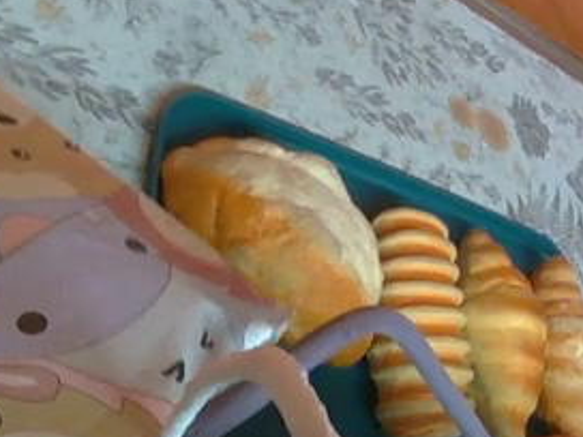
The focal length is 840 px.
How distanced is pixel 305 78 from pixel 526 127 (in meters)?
0.256

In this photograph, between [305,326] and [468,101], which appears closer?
[305,326]

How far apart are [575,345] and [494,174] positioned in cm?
16.0

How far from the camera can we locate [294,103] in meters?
0.552

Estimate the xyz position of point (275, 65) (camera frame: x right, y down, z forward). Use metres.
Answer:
(-0.010, -0.101, 0.552)

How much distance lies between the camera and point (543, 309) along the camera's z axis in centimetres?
55.9

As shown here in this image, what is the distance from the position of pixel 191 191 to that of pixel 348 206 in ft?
0.281

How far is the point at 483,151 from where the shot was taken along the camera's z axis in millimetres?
674

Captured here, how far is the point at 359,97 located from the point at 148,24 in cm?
16.8

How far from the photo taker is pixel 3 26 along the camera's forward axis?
0.435 metres

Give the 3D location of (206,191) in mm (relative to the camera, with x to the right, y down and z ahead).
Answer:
(-42, -14, 431)

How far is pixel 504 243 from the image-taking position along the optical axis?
0.639 meters

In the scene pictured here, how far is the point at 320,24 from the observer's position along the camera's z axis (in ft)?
1.952

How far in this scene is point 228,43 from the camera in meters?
0.532

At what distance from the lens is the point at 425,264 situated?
0.511 meters

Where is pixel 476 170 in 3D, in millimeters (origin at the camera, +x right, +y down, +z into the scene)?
(148, -39, 659)

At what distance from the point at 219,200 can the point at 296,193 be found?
4.0 centimetres

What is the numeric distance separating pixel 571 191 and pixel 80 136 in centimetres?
47.0

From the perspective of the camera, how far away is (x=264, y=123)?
51.9 cm
